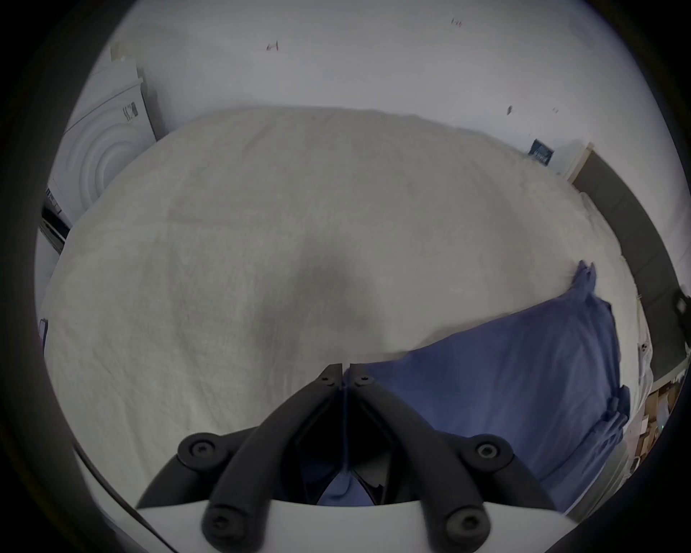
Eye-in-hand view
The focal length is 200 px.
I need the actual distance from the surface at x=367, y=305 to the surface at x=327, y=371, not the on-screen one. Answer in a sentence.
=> That's roughly 8.3 centimetres.
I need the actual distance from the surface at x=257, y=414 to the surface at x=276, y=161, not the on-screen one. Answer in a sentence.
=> That's roughly 33.8 centimetres.
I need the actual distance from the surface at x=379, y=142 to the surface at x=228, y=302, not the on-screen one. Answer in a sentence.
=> That's roughly 40.7 centimetres.
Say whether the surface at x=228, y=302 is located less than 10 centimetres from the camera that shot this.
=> no
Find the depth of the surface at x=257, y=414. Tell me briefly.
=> Looks like 12.2 centimetres.
